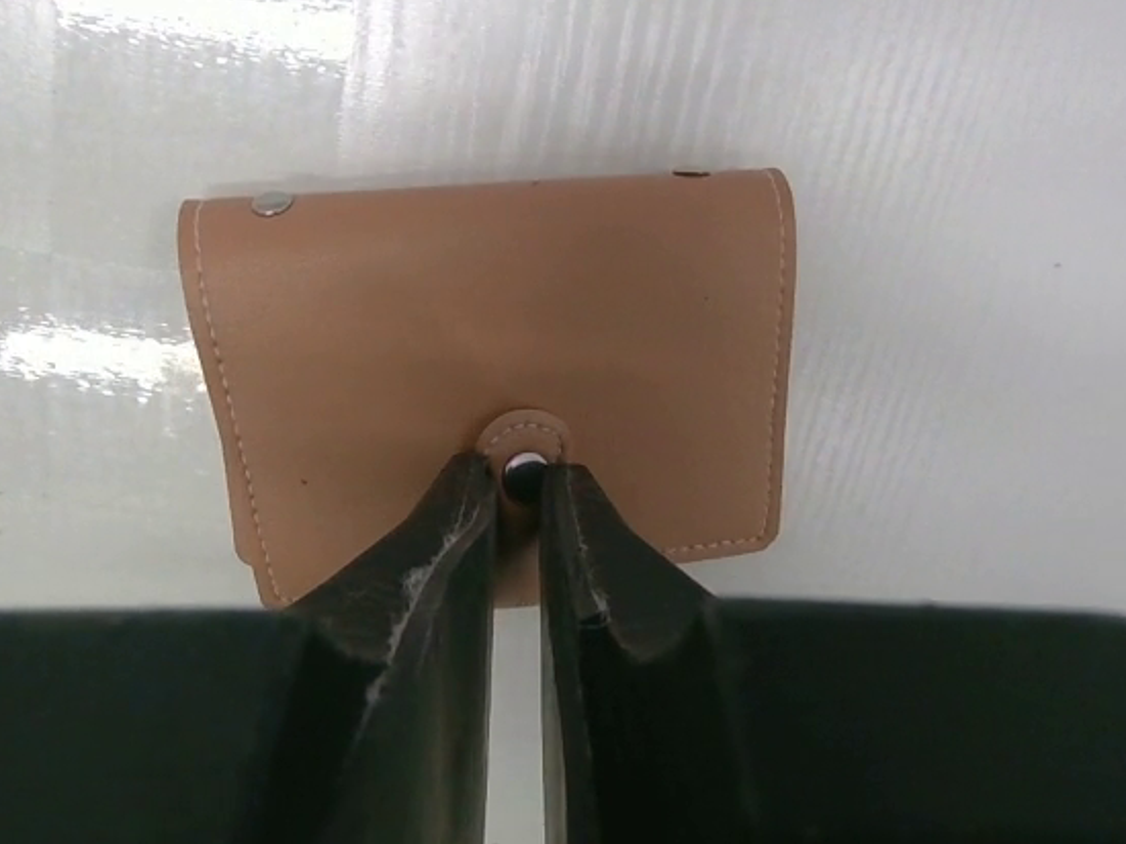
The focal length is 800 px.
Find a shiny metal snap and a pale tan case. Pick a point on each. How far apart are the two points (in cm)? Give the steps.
Shiny metal snap: at (267, 203), depth ≈ 12.9 cm
Pale tan case: at (371, 326), depth ≈ 13.0 cm
Gap in the image plane ≈ 2.6 cm
Depth gap = 13.0 − 12.9 = 0.1 cm
Straight-line distance = √(gap in the image plane² + depth gap²) = √(2.6² + 0.1²) = 2.6 cm
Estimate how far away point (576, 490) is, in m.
0.122
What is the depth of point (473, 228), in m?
0.129
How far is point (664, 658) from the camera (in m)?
0.039
